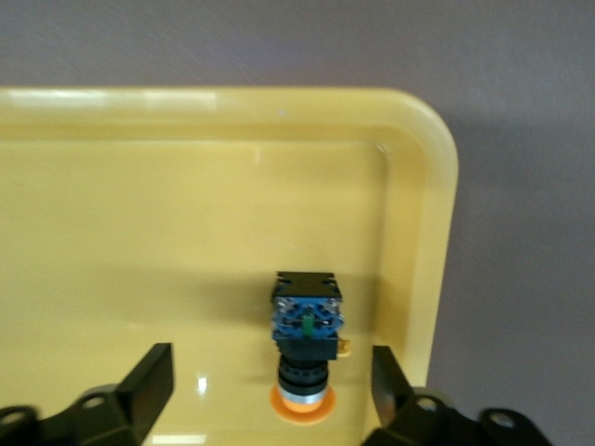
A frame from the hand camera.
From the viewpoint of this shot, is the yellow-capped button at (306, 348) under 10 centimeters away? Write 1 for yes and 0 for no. 0
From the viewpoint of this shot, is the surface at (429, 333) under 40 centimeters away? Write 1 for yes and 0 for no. 1
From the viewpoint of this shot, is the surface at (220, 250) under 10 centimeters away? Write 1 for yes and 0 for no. 0
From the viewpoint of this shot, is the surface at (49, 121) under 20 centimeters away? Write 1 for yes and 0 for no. 1
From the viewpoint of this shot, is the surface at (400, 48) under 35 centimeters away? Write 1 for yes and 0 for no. 1
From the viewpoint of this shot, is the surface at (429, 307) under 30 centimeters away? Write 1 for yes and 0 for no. 1
